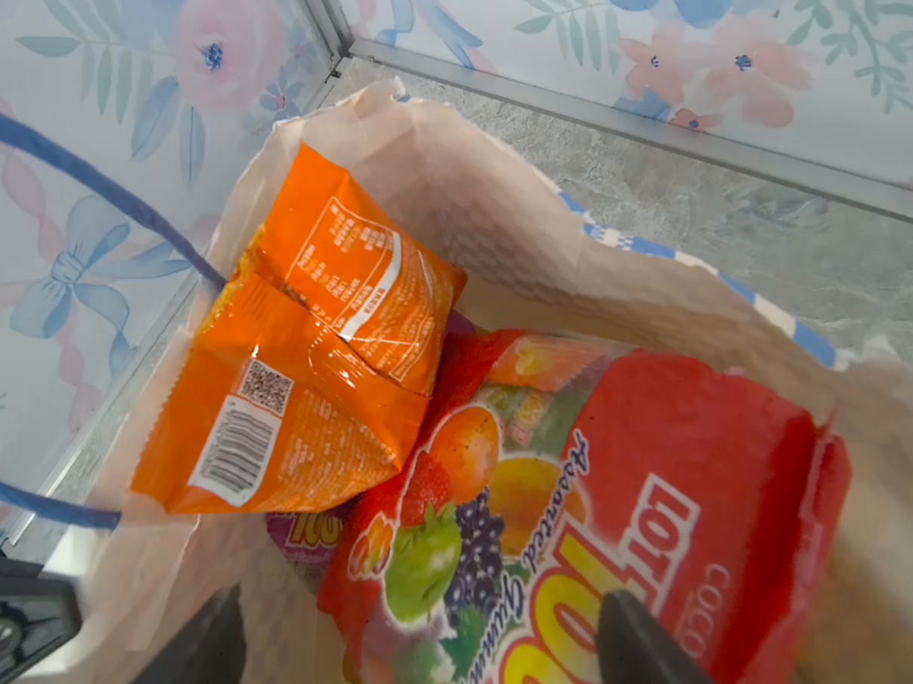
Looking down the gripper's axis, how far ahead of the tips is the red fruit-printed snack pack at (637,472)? 38 millimetres.
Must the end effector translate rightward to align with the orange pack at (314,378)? No.
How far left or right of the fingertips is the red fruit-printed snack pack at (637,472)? Right by 52 millimetres.
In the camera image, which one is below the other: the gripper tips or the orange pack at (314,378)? The gripper tips.
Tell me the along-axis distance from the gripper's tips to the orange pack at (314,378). 79 millimetres.
